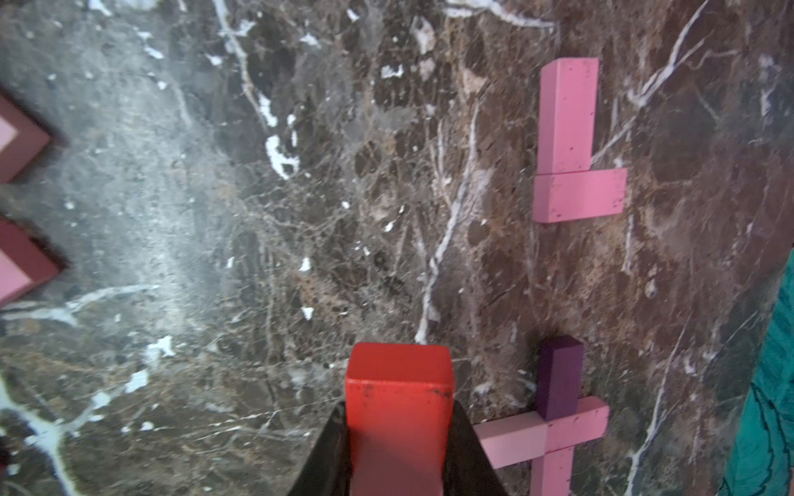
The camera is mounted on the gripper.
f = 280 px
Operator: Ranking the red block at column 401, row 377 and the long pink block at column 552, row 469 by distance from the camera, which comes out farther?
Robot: The long pink block.
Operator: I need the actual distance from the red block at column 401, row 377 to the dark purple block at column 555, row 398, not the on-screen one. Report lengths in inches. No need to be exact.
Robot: Approx. 8 inches.
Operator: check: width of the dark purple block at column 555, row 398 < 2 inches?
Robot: Yes.
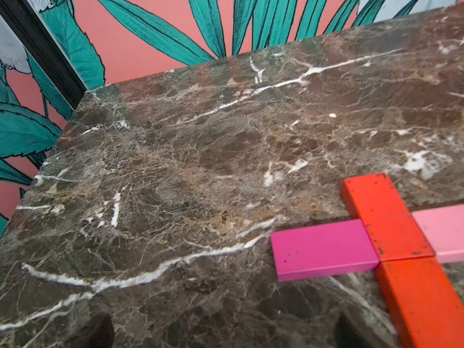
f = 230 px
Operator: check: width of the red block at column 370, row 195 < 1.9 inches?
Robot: Yes.
